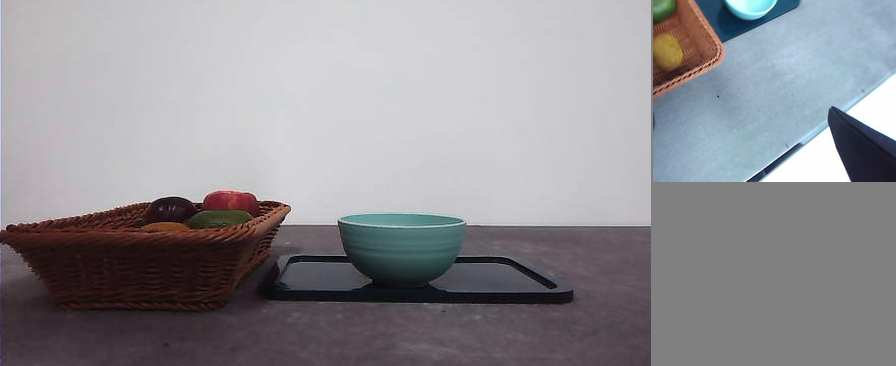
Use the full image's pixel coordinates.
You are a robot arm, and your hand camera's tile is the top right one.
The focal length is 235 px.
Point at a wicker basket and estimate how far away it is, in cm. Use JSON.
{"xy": [697, 37], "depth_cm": 46.3}
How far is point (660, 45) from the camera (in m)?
0.415
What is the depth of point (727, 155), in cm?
41.6
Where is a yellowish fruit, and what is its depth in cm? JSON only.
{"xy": [666, 50], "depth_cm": 41.4}
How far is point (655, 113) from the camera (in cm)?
42.4
